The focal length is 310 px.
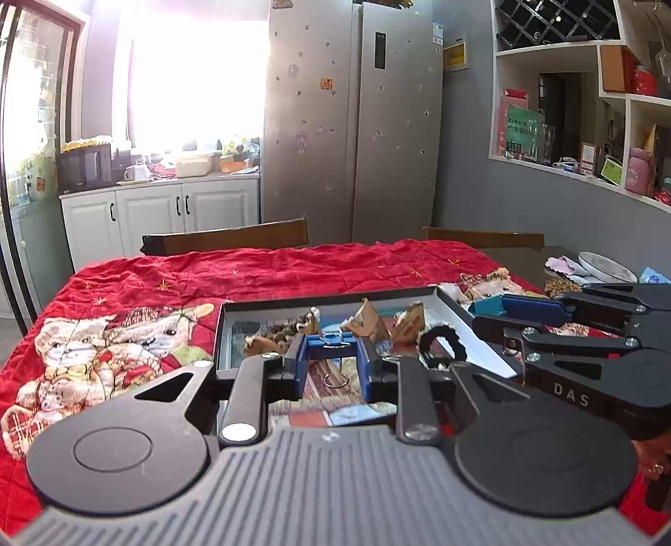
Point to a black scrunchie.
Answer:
(443, 342)

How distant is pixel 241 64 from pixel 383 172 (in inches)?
53.05

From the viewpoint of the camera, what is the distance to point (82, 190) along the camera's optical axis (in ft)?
4.830

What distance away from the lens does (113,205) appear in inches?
60.76

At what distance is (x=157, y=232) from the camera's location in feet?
5.513

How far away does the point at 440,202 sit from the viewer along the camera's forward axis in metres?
1.669

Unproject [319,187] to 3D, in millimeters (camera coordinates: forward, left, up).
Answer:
(1477, 61, 382)

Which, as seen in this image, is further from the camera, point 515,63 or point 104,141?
point 104,141

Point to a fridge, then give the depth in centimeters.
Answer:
(357, 126), 140.3 centimeters

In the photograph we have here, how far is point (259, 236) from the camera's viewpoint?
0.830m

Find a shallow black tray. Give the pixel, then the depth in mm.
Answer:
[336, 298], 436 mm

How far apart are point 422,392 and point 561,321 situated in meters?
0.155

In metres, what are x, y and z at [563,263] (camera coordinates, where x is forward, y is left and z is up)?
(0.691, -0.640, 0.011)

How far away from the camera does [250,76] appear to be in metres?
1.863

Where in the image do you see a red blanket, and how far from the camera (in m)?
(273, 269), 0.591 m

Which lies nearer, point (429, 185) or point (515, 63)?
point (515, 63)

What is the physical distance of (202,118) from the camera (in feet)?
6.268

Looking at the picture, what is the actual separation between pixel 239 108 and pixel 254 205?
79.4 cm

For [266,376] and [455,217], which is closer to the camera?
[266,376]

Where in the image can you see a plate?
[606, 267]

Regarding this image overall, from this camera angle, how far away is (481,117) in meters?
1.282

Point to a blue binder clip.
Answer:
(331, 345)

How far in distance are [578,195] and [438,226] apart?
0.924m
